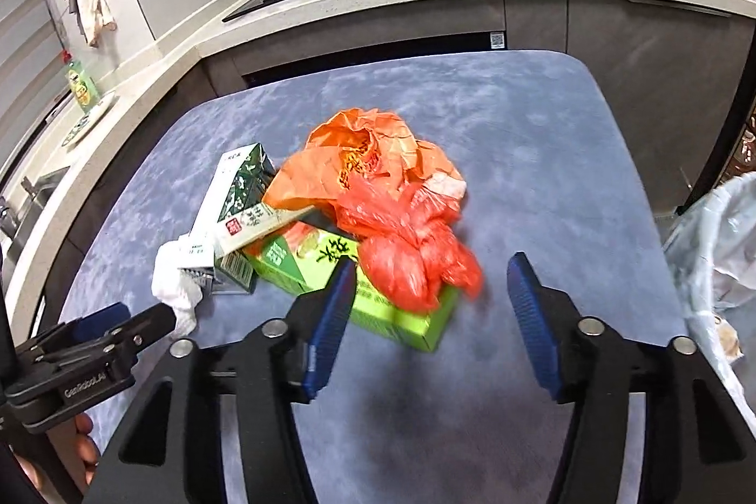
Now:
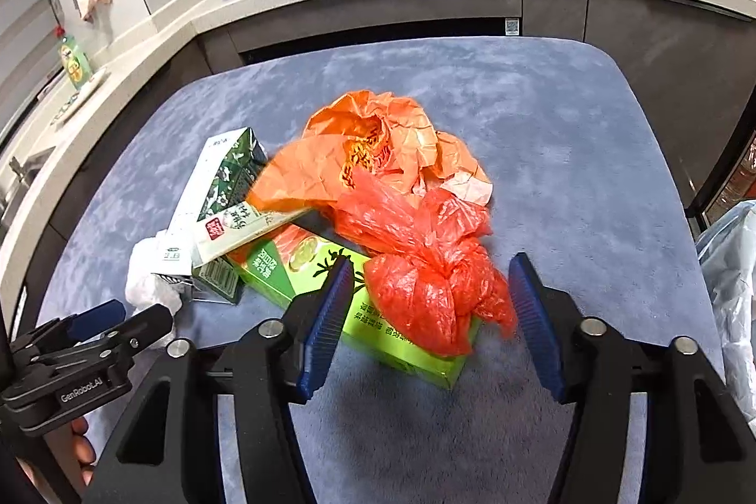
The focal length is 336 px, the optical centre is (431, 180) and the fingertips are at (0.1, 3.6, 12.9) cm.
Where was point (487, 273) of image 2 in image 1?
[450, 244]
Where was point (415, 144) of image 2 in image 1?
[398, 151]
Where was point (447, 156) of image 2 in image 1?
[426, 160]
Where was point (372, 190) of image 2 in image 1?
[363, 189]
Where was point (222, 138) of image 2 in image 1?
[235, 152]
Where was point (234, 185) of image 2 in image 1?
[248, 192]
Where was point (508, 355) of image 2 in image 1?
[481, 320]
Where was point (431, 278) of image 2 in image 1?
[407, 251]
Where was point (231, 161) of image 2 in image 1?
[245, 172]
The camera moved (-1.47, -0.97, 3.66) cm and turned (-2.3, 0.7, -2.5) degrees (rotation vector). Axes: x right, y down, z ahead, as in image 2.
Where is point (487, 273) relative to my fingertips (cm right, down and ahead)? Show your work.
Match in image 1: (450, 244)
Lens distortion: small
With the camera's turn undone = (450, 244) rotated by (2.3, -0.7, 2.5) degrees = (443, 231)
Parallax in x = 443 − 487 = -44 px
Pixels from centre = 443 − 431 = 12 px
Depth = (focal length × move right − pixels from centre × move ahead) ÷ parallax = (336 × (-1.47) − 12 × 3.66) ÷ (-44) = (-493.92 − 43.92) ÷ (-44) = -537.84 ÷ (-44) = 12.2 cm
Right of the camera = (x − centre x) × depth ÷ focal length = (487 − 431) × 12.2 ÷ 336 = 2.0 cm
Down from the camera = (y − centre y) × depth ÷ focal length = (273 − 180) × 12.2 ÷ 336 = 3.4 cm
Offset = (right, down, depth) − fingertips = (2.0, 3.4, 12.2) − (0.1, 3.6, 12.9) = (1.9, -0.2, -0.7) cm
Between the fingers? yes
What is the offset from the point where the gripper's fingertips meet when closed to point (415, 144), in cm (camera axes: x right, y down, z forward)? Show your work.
Match in image 1: (398, 151)
Lens distortion: small
With the camera's turn undone = (398, 151) rotated by (2.3, -0.7, 2.5) degrees = (395, 136)
Parallax in x = 395 − 415 = -20 px
Pixels from centre = 395 − 431 = -36 px
Depth = (focal length × move right − pixels from centre × move ahead) ÷ parallax = (336 × (-1.47) − (-36) × 3.66) ÷ (-20) = (-493.92 − (-131.76)) ÷ (-20) = -362.16 ÷ (-20) = 18.1 cm
Right of the camera = (x − centre x) × depth ÷ focal length = (415 − 431) × 18.1 ÷ 336 = -0.9 cm
Down from the camera = (y − centre y) × depth ÷ focal length = (144 − 180) × 18.1 ÷ 336 = -1.9 cm
Offset = (right, down, depth) − fingertips = (-0.9, -1.9, 18.1) − (0.1, 3.6, 12.9) = (-1.0, -5.5, 5.2) cm
Between the fingers? no
